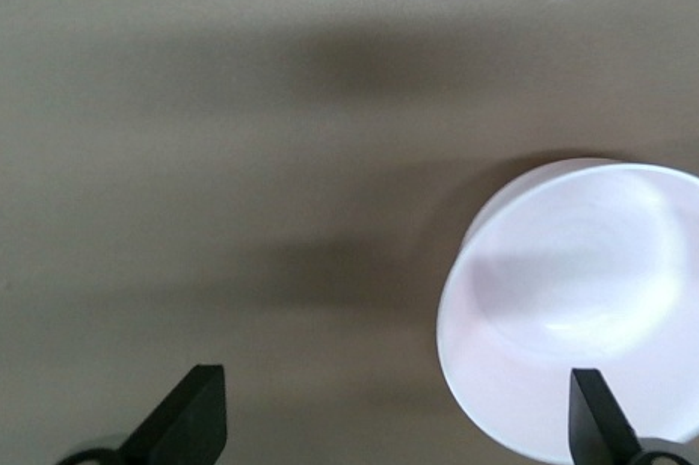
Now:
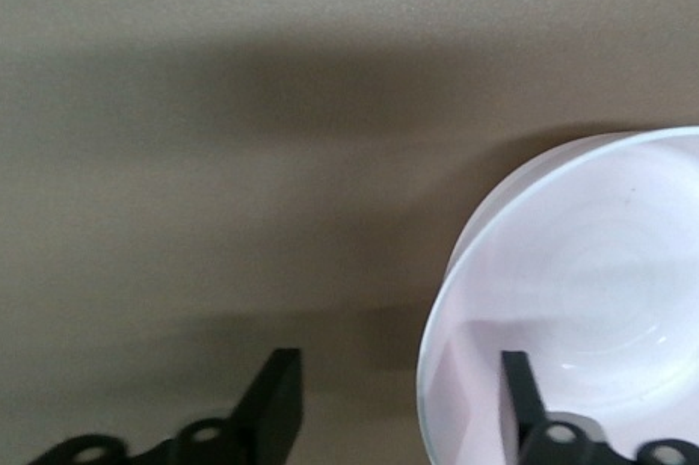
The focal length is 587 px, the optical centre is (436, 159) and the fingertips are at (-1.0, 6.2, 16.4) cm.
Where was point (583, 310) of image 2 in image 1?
[558, 282]
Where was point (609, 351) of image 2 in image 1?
[576, 314]
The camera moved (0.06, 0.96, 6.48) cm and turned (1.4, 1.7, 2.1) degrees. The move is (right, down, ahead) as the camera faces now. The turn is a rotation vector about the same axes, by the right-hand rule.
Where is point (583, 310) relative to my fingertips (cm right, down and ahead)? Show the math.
Match in image 1: (558, 282)
Lens distortion: small
Corrected for the turn = (558, 282) rotated by (-1.4, -1.7, -2.1) degrees = (545, 292)
Shift in x = 545 - 583 = -38 px
Pixels from centre = 545 - 436 = 109 px
Depth = (focal length × move right - pixels from centre × move ahead) / shift = (587 × 0.06 - 109 × 6.48) / (-38) = (35.22 - 706.32) / (-38) = -671.1 / (-38) = 17.7 cm
Right of the camera = (x - centre x) × depth / focal length = (583 - 436) × 17.7 / 587 = 4.4 cm
Down from the camera = (y - centre y) × depth / focal length = (310 - 159) × 17.7 / 587 = 4.6 cm
Offset = (right, down, depth) - fingertips = (4.4, 4.6, 17.7) - (-1.0, 6.2, 16.4) = (5.4, -1.6, 1.3) cm
Between the fingers? no
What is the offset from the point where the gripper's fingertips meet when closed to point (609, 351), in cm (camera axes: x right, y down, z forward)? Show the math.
Match in image 1: (576, 314)
Lens distortion: small
Corrected for the turn = (576, 314) rotated by (-1.4, -1.7, -2.1) degrees = (564, 323)
Shift in x = 564 - 609 = -45 px
Pixels from centre = 564 - 436 = 128 px
Depth = (focal length × move right - pixels from centre × move ahead) / shift = (587 × 0.06 - 128 × 6.48) / (-45) = (35.22 - 829.44) / (-45) = -794.22 / (-45) = 17.6 cm
Right of the camera = (x - centre x) × depth / focal length = (609 - 436) × 17.6 / 587 = 5.2 cm
Down from the camera = (y - centre y) × depth / focal length = (351 - 159) × 17.6 / 587 = 5.8 cm
Offset = (right, down, depth) - fingertips = (5.2, 5.8, 17.6) - (-1.0, 6.2, 16.4) = (6.2, -0.4, 1.2) cm
Between the fingers? no
